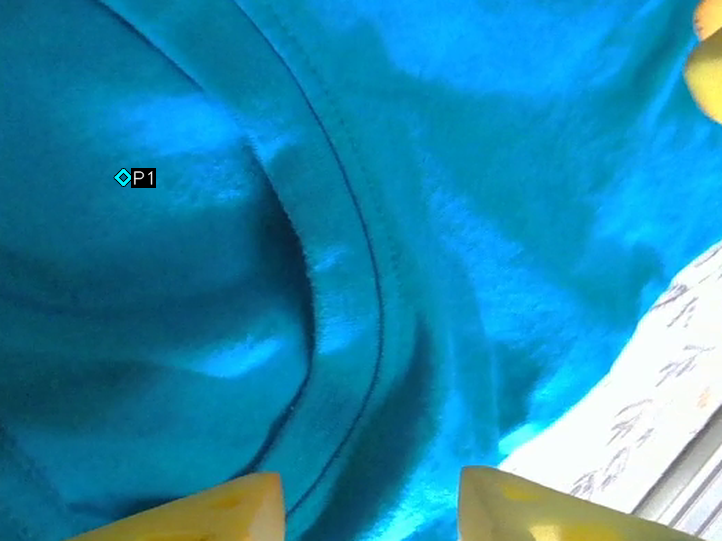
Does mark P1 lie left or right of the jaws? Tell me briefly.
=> left
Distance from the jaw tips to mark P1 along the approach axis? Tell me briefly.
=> Looks like 0.028 m.
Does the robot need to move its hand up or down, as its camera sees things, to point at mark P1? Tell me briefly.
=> Up in the wrist-cam view.
